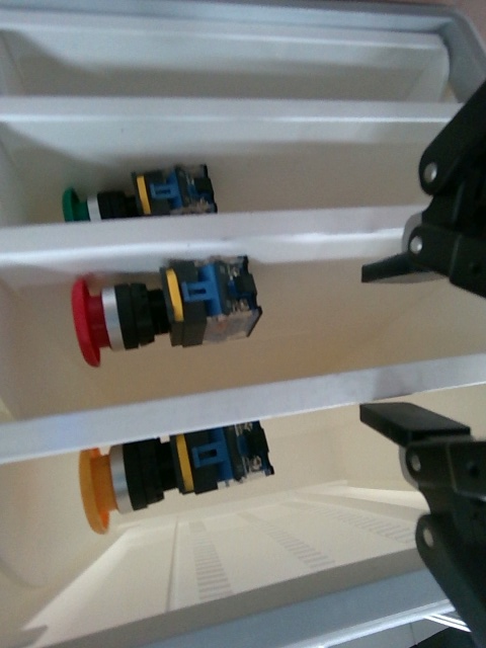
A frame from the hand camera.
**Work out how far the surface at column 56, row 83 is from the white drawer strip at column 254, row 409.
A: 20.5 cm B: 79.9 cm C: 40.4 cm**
A: 20.5 cm

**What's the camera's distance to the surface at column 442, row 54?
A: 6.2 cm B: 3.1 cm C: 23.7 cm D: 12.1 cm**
C: 23.7 cm

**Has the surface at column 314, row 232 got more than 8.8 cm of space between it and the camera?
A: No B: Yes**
B: Yes

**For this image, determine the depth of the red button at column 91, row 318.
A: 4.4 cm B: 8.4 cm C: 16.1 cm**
C: 16.1 cm

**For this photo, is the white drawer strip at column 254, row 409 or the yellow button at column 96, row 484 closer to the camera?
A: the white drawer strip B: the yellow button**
A: the white drawer strip

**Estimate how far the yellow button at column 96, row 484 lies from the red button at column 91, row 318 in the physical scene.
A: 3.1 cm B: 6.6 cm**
B: 6.6 cm

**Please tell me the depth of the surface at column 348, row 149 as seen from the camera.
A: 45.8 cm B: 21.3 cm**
B: 21.3 cm

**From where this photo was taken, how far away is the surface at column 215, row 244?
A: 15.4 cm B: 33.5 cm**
A: 15.4 cm

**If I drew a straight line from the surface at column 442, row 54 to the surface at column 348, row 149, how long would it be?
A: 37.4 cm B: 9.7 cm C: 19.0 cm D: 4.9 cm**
B: 9.7 cm

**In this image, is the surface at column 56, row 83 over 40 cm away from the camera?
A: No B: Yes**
A: No

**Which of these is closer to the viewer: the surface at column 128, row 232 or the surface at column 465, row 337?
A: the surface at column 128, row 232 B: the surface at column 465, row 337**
A: the surface at column 128, row 232

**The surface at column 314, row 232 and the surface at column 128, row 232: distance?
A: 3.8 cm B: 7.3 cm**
B: 7.3 cm

